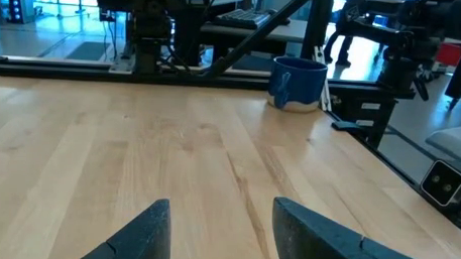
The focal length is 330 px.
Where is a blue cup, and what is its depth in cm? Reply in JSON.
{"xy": [298, 79], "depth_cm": 59.9}
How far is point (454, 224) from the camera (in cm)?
35.1
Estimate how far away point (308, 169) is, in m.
0.434
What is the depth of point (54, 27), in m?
4.376
